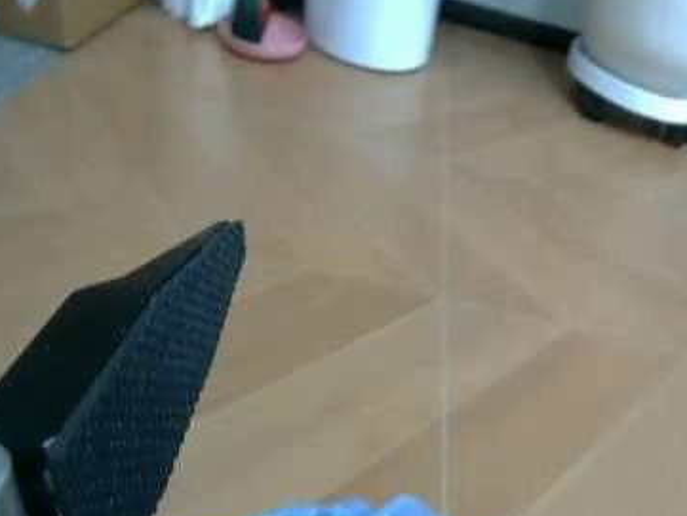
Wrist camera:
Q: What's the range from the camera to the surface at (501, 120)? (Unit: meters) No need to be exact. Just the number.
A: 1.5
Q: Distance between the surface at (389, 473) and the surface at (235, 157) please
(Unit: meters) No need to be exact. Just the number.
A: 0.6
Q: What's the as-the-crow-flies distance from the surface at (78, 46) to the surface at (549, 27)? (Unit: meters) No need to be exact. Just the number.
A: 1.4
